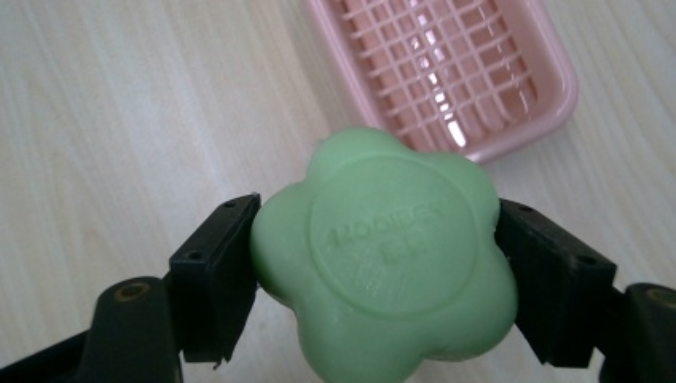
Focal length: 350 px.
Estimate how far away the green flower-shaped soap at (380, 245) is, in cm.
7.3
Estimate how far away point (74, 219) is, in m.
0.175
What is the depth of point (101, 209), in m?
0.175
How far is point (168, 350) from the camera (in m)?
0.050
